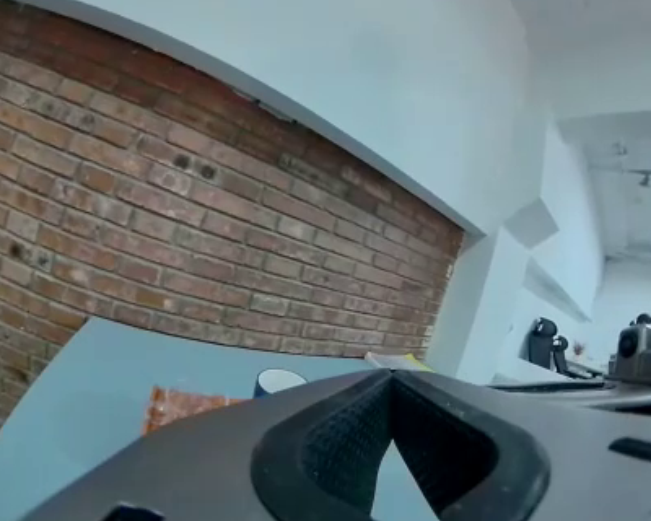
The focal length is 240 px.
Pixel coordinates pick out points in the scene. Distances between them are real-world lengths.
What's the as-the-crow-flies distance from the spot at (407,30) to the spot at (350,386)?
100.2 cm.
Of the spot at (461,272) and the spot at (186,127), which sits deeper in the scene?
The spot at (461,272).
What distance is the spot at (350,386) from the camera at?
9.2 cm.
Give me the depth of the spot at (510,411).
5.5 cm.
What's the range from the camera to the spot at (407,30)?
60.8 cm.
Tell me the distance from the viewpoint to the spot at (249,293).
70.6 cm.
